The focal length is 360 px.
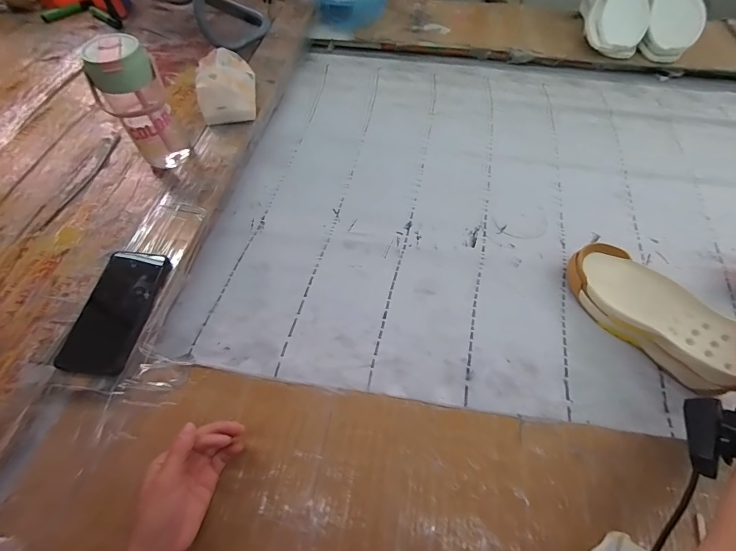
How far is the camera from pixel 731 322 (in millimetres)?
435

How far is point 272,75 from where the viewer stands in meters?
0.78

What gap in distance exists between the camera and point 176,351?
489 mm

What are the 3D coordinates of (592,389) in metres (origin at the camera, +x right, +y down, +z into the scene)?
(0.292, 0.149, 0.467)

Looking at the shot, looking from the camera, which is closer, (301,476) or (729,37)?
(301,476)

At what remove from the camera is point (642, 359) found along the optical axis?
486 mm

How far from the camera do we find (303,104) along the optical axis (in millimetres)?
794

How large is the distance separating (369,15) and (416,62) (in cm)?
20.0

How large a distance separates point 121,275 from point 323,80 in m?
0.63

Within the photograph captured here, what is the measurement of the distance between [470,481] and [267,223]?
1.612 ft

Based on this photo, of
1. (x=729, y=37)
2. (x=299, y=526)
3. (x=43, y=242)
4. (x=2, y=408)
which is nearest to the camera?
(x=299, y=526)

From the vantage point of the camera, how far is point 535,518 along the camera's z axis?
361mm

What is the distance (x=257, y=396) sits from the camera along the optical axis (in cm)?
42.2

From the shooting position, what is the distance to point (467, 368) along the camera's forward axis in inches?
18.82

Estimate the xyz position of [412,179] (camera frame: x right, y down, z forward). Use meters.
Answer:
(0.084, -0.181, 0.674)

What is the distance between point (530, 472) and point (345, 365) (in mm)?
243

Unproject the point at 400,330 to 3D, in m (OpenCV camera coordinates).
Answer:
(0.046, 0.079, 0.510)

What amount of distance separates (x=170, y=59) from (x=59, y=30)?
34.9 cm

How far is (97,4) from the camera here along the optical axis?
0.91 metres

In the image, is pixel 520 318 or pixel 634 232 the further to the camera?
pixel 634 232

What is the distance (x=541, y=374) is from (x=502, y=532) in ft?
0.64

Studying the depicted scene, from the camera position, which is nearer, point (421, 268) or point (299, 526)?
point (299, 526)

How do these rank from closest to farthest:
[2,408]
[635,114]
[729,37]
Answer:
[2,408] < [635,114] < [729,37]
